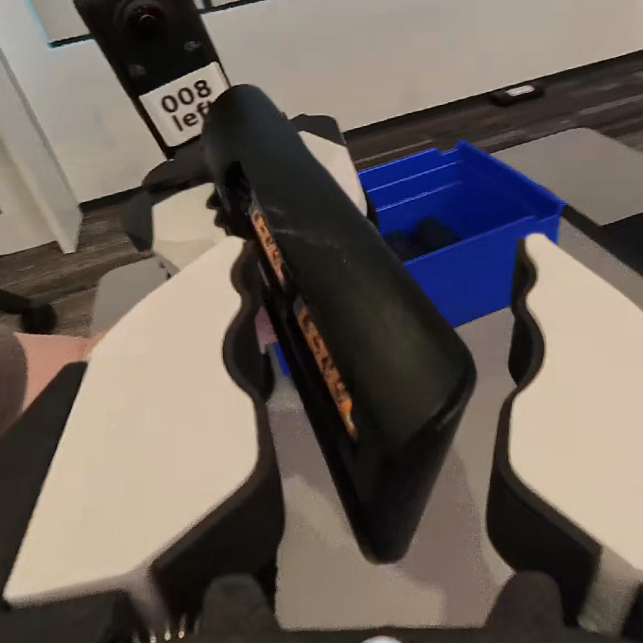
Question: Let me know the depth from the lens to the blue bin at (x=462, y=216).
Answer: about 70.4 centimeters

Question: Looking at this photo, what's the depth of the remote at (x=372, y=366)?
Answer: about 10.4 centimeters

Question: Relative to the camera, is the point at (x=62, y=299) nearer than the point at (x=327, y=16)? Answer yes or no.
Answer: yes

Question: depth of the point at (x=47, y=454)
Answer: about 8.3 centimeters

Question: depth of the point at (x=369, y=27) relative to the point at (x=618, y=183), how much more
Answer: about 206.4 centimeters

